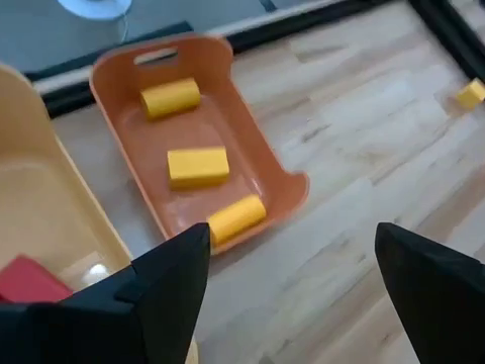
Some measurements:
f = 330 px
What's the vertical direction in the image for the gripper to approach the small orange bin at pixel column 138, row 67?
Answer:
Up
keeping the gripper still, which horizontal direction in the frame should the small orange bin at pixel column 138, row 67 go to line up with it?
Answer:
Right
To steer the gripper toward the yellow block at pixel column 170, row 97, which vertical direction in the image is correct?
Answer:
Up
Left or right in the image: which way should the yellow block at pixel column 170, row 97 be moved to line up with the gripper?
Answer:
Right
